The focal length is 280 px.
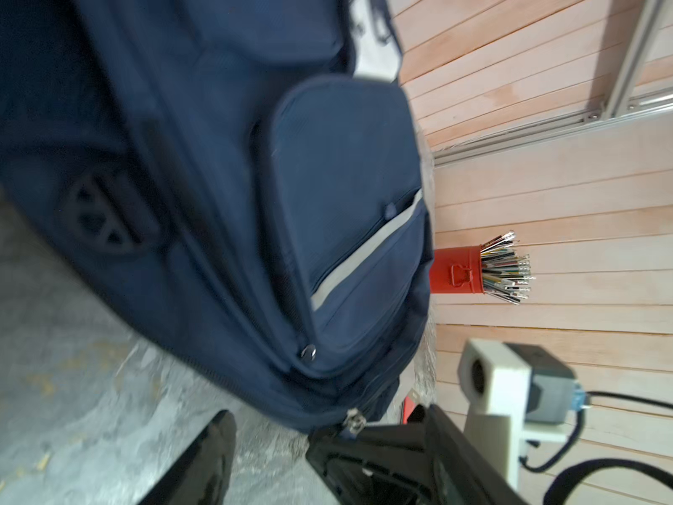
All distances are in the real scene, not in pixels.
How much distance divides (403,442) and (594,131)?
84.6cm

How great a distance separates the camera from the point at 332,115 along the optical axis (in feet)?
0.571

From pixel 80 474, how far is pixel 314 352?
0.387 feet

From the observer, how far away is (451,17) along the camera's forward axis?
19.76 inches

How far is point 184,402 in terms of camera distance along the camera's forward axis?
0.163 m

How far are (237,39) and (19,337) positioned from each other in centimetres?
14.7

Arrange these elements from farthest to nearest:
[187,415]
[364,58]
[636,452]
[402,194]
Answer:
[636,452], [402,194], [364,58], [187,415]

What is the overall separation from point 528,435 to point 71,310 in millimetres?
228

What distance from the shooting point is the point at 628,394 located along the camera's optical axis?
1.871 feet

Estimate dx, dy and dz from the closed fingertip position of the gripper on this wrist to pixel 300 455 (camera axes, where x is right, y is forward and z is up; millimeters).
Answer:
(-29, 151, -114)

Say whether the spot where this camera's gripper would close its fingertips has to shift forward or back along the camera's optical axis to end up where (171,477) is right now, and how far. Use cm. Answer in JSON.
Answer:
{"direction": "back", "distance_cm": 2.9}

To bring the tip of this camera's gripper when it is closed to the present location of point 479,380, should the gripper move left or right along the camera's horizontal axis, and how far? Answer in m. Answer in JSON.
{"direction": "right", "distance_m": 0.081}

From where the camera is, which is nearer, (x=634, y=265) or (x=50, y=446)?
(x=50, y=446)

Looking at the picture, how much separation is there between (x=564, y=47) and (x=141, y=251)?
2.470 ft

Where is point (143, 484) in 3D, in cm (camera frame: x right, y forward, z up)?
(-10.1, 14.1, -11.3)

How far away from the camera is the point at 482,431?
0.154 meters

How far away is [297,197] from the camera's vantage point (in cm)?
15.3

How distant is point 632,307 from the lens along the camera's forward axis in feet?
1.954

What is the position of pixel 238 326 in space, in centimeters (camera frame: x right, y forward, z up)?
(-4.9, 13.9, -3.5)

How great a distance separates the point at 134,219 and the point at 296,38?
0.123 metres

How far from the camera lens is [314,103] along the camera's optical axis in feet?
0.518

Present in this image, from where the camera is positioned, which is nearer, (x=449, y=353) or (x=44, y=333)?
(x=44, y=333)

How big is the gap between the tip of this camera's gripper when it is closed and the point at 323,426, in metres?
0.092

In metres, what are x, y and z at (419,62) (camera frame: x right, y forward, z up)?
(0.166, 0.581, 0.355)

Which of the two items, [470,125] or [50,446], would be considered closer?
[50,446]

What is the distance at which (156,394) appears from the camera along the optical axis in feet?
0.493

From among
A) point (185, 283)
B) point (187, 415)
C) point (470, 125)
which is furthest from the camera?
point (470, 125)
